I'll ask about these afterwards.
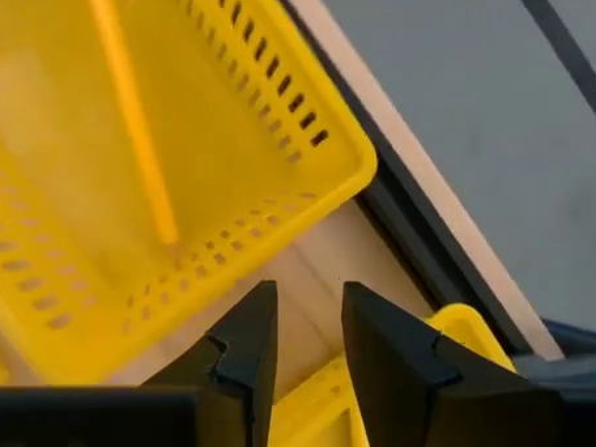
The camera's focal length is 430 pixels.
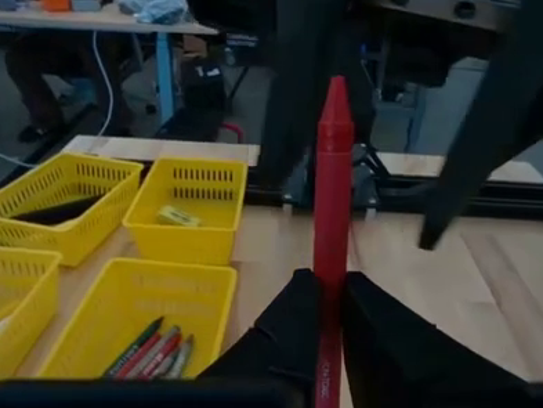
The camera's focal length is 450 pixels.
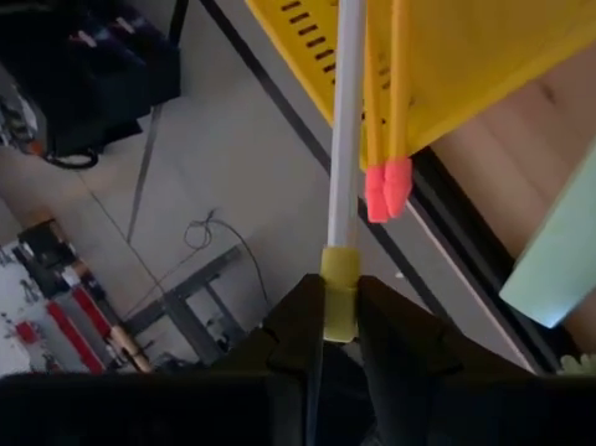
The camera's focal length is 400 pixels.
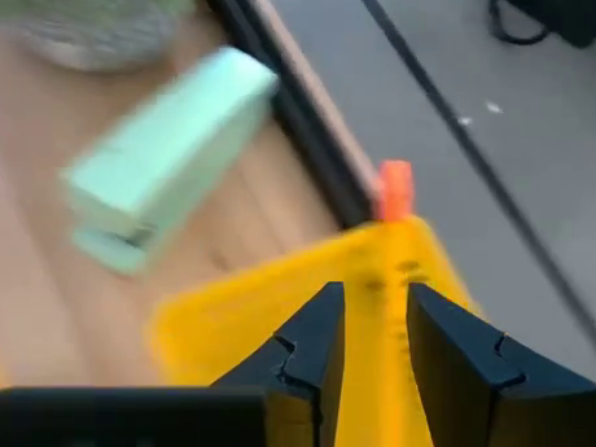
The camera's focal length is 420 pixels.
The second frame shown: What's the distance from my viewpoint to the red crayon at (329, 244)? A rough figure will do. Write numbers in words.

Four inches

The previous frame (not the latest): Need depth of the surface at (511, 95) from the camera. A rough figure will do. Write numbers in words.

Seven inches

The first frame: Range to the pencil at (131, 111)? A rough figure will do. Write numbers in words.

Six inches

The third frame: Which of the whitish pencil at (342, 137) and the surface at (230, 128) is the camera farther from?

The surface at (230, 128)

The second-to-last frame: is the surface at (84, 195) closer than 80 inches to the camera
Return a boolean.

False

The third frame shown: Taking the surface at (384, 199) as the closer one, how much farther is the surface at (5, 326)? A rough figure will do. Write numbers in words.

One hundred seventy-two inches

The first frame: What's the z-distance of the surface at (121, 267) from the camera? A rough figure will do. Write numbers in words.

Six inches

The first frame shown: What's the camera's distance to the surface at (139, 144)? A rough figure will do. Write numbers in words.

Six inches

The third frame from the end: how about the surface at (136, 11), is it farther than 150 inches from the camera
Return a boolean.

False

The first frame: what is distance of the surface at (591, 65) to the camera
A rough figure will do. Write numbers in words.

Forty-eight inches

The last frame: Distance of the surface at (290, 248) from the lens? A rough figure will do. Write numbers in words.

Nine inches

